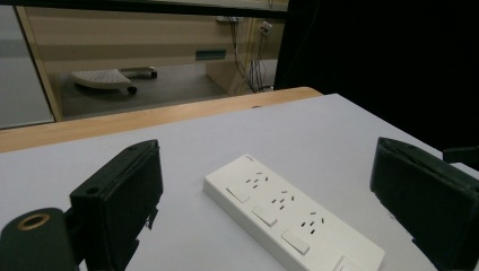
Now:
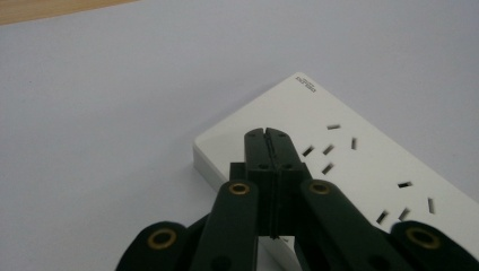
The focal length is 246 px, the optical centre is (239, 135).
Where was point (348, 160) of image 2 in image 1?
[263, 184]
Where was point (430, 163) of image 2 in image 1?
[305, 191]
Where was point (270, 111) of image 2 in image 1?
[234, 167]
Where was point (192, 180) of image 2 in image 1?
[202, 195]
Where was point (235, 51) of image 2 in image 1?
[220, 145]
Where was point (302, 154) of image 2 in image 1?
[246, 182]
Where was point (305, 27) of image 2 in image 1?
[254, 135]
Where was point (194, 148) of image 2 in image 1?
[205, 180]
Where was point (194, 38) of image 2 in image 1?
[200, 140]
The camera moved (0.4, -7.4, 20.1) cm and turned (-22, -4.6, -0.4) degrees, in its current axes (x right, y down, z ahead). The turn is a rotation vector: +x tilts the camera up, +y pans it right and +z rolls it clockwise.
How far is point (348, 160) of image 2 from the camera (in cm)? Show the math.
In image 1: (263, 184)
Lens distortion: small
With the camera's turn undone = (263, 184) rotated by (22, 4.6, 0.4) degrees = (283, 89)
Parallax in y = 89 - 160 = -71 px
Pixels from centre = 89 - 135 = -46 px
Depth = (focal length * move down - pixels from centre * move ahead) / parallax = (246 * (-7.4) - (-46) * 20.1) / (-71) = (-1820.4 - (-924.6)) / (-71) = -895.8 / (-71) = 12.6 cm
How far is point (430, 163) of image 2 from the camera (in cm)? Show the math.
In image 1: (305, 191)
Lens distortion: small
With the camera's turn undone = (305, 191) rotated by (22, 4.6, 0.4) degrees = (326, 96)
Parallax in x = 326 - 430 = -104 px
Pixels from centre = 326 - 239 = 87 px
Depth = (focal length * move right - pixels from centre * move ahead) / parallax = (246 * 0.4 - 87 * 20.1) / (-104) = (98.4 - 1748.7) / (-104) = -1650.3 / (-104) = 15.9 cm
